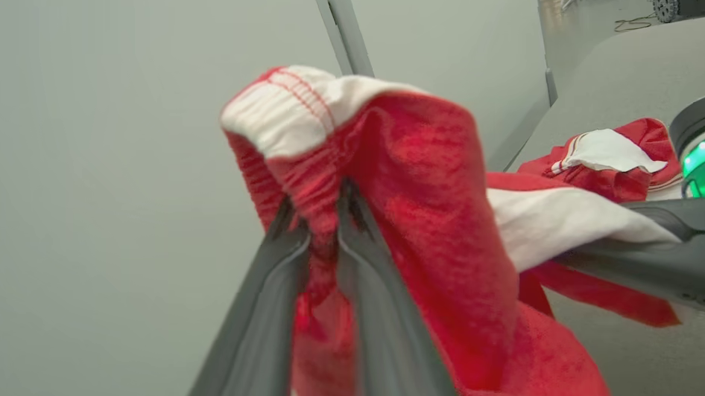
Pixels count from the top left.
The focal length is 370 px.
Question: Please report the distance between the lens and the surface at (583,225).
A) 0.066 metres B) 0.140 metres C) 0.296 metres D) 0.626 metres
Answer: B) 0.140 metres

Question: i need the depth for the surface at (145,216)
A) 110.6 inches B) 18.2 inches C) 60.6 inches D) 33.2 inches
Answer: B) 18.2 inches

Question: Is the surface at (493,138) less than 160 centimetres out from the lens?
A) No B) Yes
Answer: B) Yes

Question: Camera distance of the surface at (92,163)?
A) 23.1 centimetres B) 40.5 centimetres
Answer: B) 40.5 centimetres

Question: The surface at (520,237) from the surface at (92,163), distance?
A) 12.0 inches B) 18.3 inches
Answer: B) 18.3 inches

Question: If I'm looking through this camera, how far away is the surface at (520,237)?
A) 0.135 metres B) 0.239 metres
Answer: A) 0.135 metres

